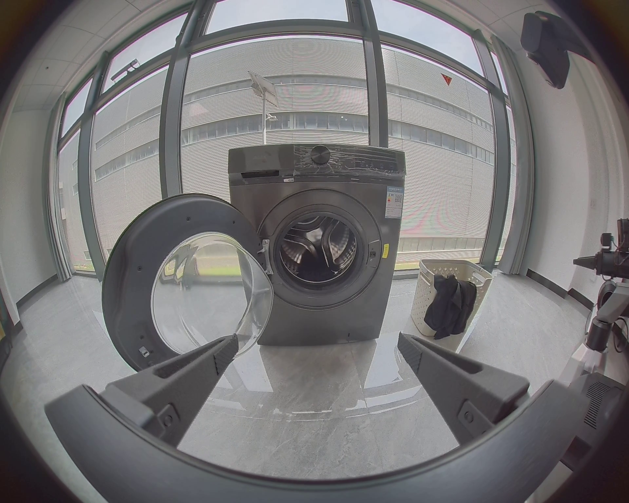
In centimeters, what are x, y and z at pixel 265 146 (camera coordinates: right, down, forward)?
(-14.9, -31.8, 45.7)

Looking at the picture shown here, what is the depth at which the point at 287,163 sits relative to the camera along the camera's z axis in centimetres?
47.2

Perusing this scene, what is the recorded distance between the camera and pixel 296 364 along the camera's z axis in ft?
2.143

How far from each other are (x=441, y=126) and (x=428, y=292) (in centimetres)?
132.6

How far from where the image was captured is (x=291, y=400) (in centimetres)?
49.6

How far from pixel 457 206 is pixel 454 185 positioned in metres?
0.195

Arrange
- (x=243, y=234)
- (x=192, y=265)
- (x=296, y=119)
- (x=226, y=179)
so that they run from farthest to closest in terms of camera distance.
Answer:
1. (x=226, y=179)
2. (x=296, y=119)
3. (x=243, y=234)
4. (x=192, y=265)

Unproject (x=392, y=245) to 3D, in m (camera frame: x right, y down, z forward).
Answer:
(0.288, -0.022, 0.589)

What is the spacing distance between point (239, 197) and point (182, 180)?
997mm

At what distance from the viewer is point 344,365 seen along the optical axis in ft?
2.105

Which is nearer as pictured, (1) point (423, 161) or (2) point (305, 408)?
(2) point (305, 408)

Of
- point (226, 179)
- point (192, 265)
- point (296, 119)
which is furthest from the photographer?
point (226, 179)

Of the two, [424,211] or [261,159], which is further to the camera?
[424,211]

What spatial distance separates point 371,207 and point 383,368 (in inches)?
26.01

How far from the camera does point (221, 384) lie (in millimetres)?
525

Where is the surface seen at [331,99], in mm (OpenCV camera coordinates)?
(117, -1032, 912)

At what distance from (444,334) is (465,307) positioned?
0.173 meters

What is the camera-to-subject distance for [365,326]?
714mm

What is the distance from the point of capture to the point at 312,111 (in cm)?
93.8

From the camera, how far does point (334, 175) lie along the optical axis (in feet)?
1.621

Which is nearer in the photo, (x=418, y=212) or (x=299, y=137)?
(x=299, y=137)

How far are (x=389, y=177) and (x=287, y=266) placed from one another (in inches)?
18.65

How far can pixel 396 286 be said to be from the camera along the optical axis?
4.112 ft
